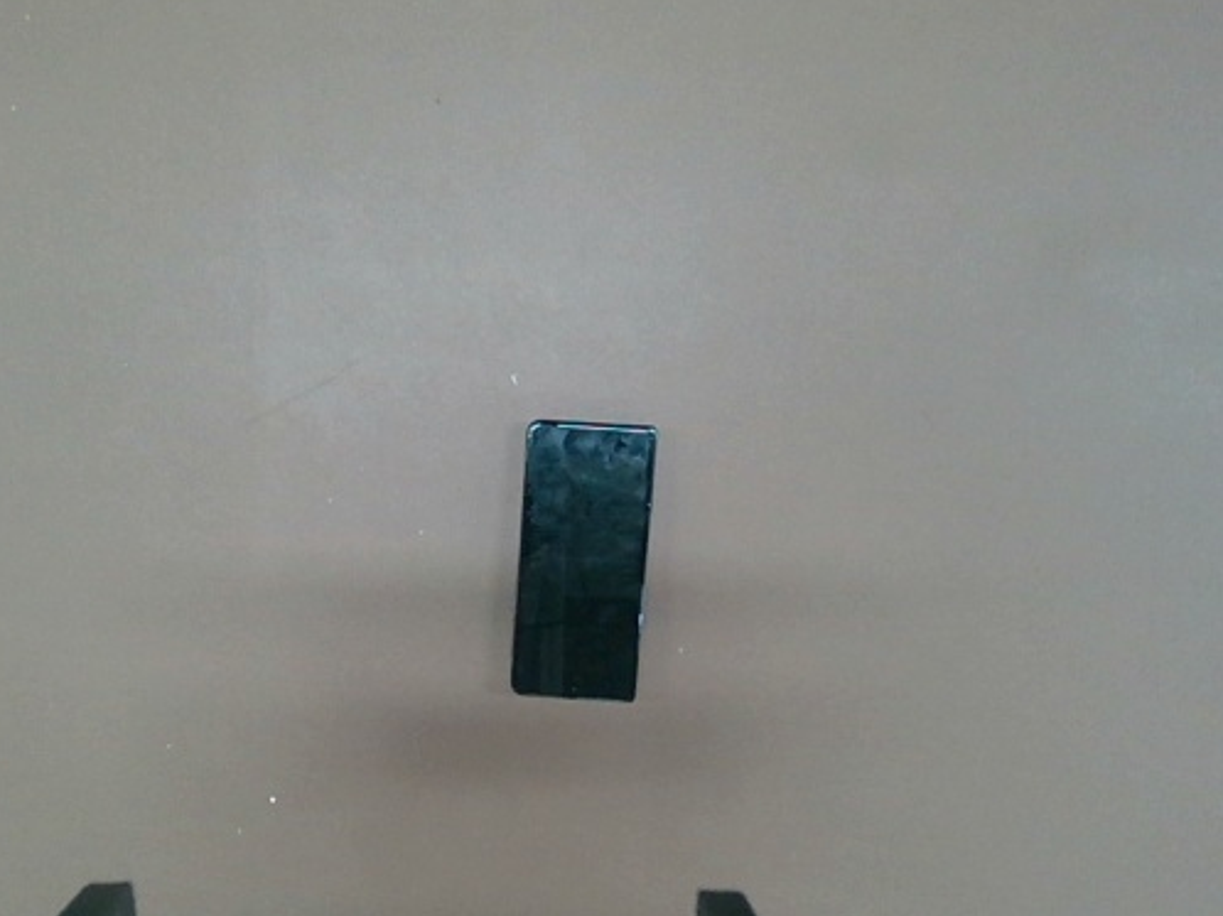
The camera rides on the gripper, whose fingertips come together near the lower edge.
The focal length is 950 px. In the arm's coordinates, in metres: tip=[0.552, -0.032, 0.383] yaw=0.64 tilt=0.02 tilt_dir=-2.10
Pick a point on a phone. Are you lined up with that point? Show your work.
Phone: pixel (588, 470)
Where the gripper would land: (475, 587)
Gap right in the picture ~ 0.064 m
Gap up in the picture ~ 0.066 m
Picture right, in the arm's axes = (cos(yaw), sin(yaw)) = (cos(0.64), sin(0.64)) = (0.802, 0.597)
Picture up, in the arm's axes = (-sin(yaw), cos(yaw)) = (-0.597, 0.802)
Move = gap right * picture right + gap up * picture up = 0.064 * (0.802, 0.597) + 0.066 * (-0.597, 0.802) = (0.012, 0.091) m
Target = tip + move = (0.552, -0.032) + (0.012, 0.091) = (0.564, 0.059) m
Distance to move = sqrt(0.012**2 + 0.091**2) = 0.092 m
Lined up (within 0.02 m)? 0.092 >= 0.02, so no
